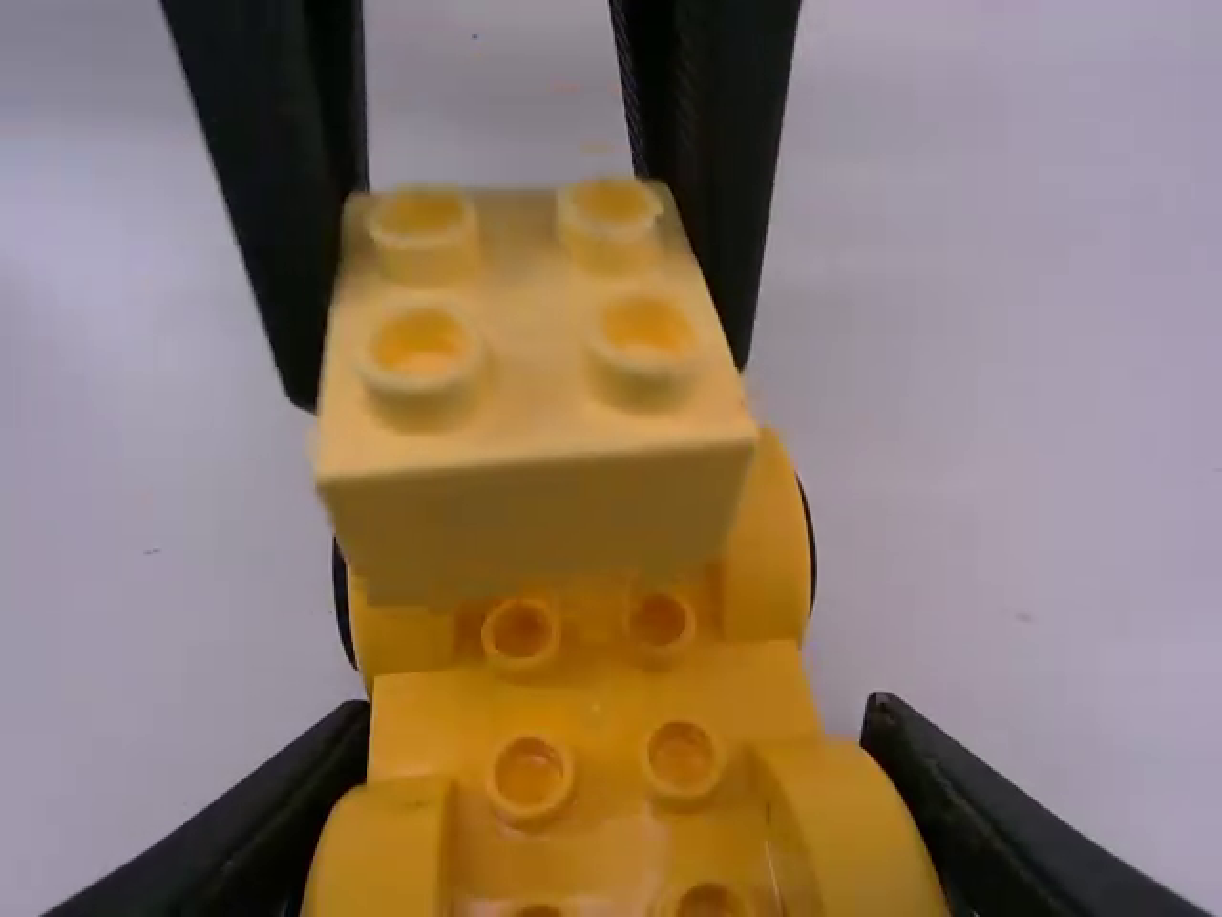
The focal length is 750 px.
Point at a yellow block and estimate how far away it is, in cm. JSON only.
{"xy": [537, 419], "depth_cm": 5.7}
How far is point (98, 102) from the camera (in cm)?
22.2
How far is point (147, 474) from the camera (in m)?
0.134
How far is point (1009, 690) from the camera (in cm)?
11.1
